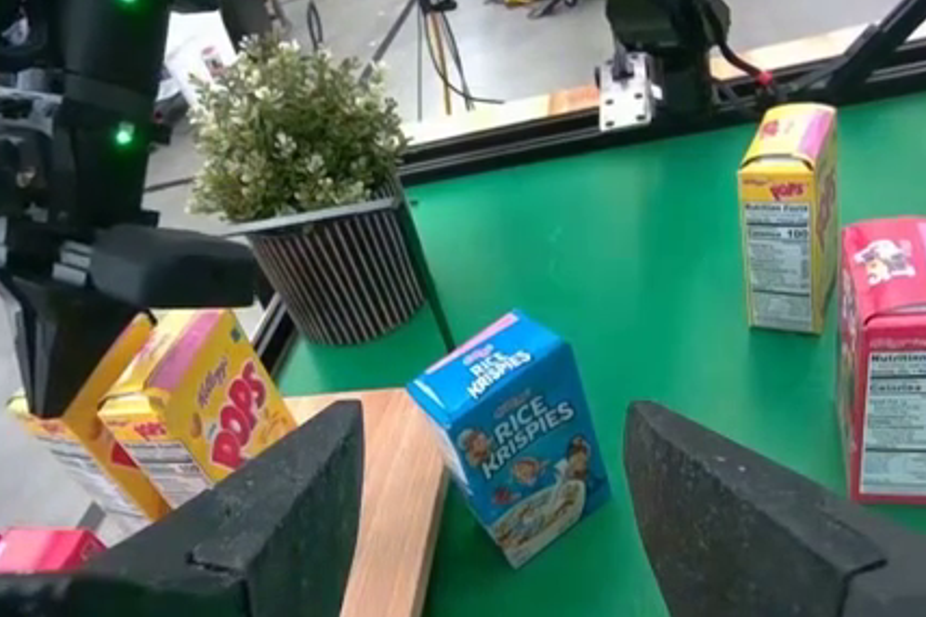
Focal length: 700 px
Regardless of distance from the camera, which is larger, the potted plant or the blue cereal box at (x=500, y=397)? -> the potted plant
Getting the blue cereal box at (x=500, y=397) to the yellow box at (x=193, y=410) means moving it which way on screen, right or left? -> left
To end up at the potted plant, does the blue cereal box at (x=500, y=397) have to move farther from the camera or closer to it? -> farther
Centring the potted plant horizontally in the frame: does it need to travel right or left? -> right
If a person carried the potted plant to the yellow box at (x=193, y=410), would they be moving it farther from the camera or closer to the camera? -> closer
